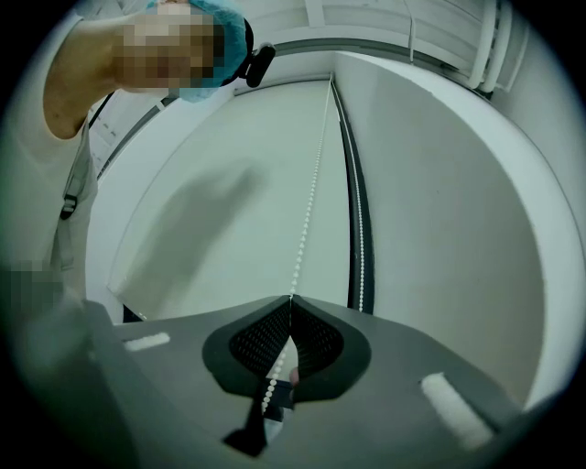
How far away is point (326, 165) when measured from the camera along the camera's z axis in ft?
1.08

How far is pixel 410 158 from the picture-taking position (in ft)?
0.38

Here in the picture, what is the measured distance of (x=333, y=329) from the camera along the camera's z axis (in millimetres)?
61

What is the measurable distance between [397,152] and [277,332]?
0.24 meters

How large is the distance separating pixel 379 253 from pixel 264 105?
77.9 cm

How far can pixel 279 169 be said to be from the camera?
0.34 meters

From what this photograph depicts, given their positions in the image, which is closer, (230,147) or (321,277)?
(321,277)

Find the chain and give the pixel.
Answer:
(309, 201)

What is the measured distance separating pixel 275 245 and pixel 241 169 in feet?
0.80

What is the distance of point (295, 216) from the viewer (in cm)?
28.4

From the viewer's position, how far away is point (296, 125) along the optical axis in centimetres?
41.7

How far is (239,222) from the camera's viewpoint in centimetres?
28.9

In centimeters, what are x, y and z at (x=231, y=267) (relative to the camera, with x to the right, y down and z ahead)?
(-12.3, 7.0, 25.4)

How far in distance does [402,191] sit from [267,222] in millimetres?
238

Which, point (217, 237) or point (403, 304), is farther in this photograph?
point (217, 237)

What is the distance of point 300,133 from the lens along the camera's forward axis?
1.287ft

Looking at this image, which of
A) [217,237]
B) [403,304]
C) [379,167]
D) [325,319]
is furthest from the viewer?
[217,237]

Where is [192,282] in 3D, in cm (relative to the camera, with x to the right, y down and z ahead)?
(-21.4, 10.9, 24.5)
